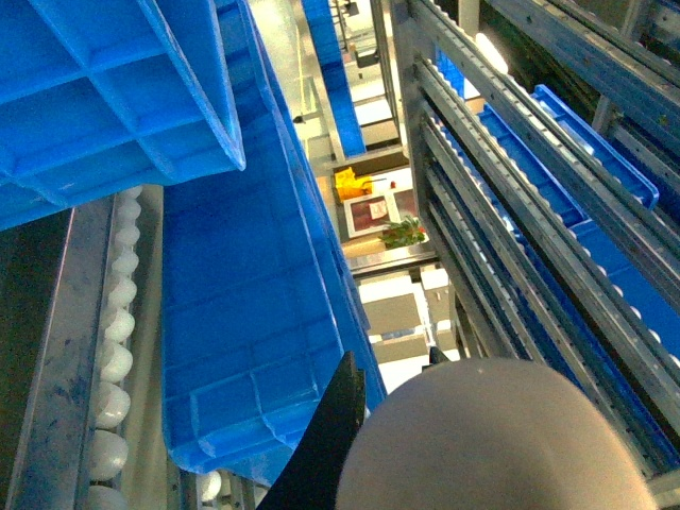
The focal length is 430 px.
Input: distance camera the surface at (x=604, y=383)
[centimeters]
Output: 72.9 centimeters
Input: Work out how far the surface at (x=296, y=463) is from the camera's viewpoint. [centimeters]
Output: 8.1 centimeters
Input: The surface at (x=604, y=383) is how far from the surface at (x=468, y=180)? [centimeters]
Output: 49.5 centimeters
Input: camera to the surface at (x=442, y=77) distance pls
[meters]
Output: 0.996 meters
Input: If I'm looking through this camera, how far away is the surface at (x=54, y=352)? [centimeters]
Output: 24.3 centimeters
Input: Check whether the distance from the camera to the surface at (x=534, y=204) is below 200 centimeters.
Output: Yes
